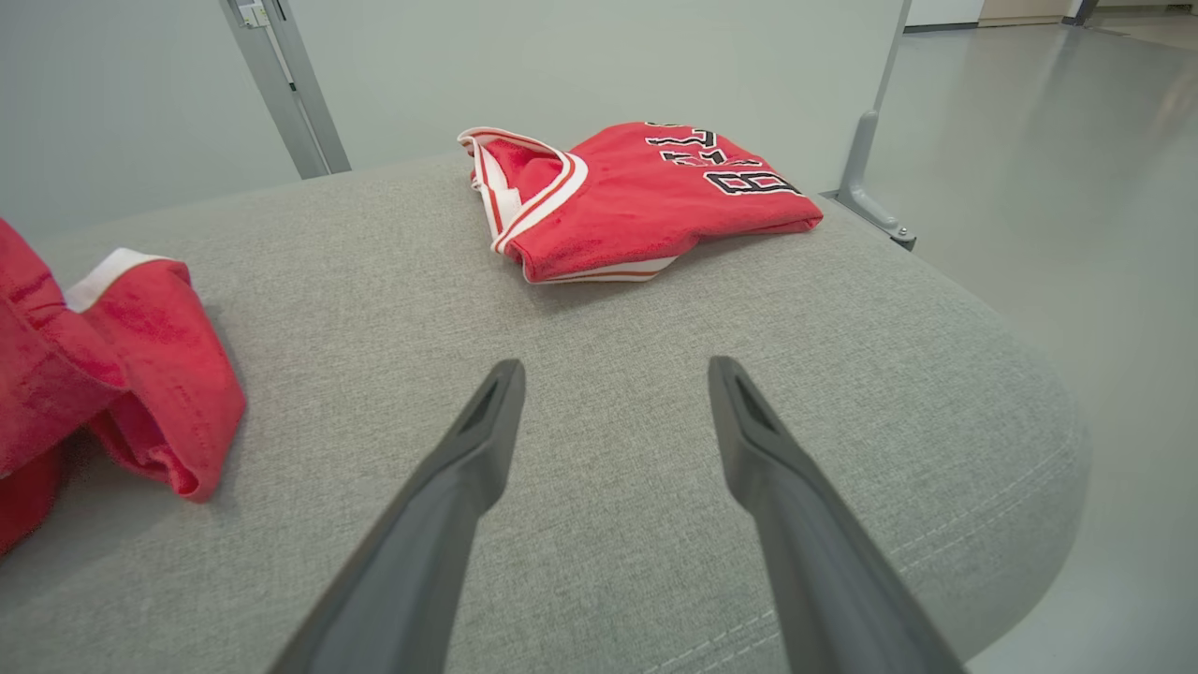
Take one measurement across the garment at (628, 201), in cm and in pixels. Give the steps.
Actual size: about 21.4 cm
Endpoints: (484, 206), (804, 196)
Size in the image = sqrt((804 - 484)^2 + (206 - 196)^2) = 320 px
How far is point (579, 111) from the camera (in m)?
0.717
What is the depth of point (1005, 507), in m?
0.193
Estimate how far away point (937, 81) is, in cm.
225.1
